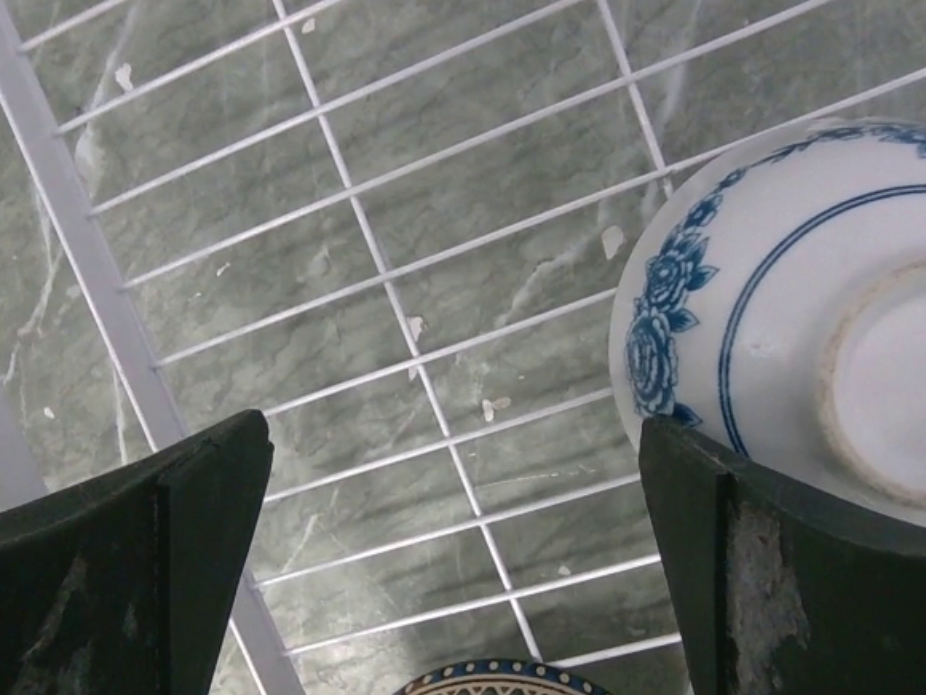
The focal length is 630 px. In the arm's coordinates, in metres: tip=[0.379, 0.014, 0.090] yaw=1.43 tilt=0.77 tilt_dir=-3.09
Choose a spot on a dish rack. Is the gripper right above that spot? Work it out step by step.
Dish rack: at (478, 526)
Spot straight below the gripper: (509, 368)
Error right in the image ≈ -0.012 m
Error up in the image ≈ -0.061 m
Image right, in the arm's axes = (cos(yaw), sin(yaw)) = (cos(1.43), sin(1.43)) = (0.140, 0.990)
Image up, in the arm's axes = (-sin(yaw), cos(yaw)) = (-0.990, 0.140)
Move = error right · image right + error up · image up = -0.012 · (0.140, 0.990) + (-0.061) · (-0.990, 0.140) = (0.059, -0.020) m
Target = tip + move = (0.379, 0.014) + (0.059, -0.020) = (0.438, -0.006) m
Length of the move = √(0.059² + (-0.020)²) = 0.062 m
Lined up (within 0.02 m)? 0.062 ≥ 0.02, so no
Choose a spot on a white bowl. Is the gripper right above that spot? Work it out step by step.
White bowl: at (794, 313)
Spot straight below the gripper: (509, 368)
Error right in the image ≈ 0.067 m
Error up in the image ≈ 0.029 m
Image right, in the arm's axes = (cos(yaw), sin(yaw)) = (cos(1.43), sin(1.43)) = (0.140, 0.990)
Image up, in the arm's axes = (-sin(yaw), cos(yaw)) = (-0.990, 0.140)
Move = error right · image right + error up · image up = 0.067 · (0.140, 0.990) + 0.029 · (-0.990, 0.140) = (-0.019, 0.070) m
Target = tip + move = (0.379, 0.014) + (-0.019, 0.070) = (0.360, 0.084) m
Length of the move = √((-0.019)² + 0.070²) = 0.073 m
Lined up (within 0.02 m)? 0.073 ≥ 0.02, so no
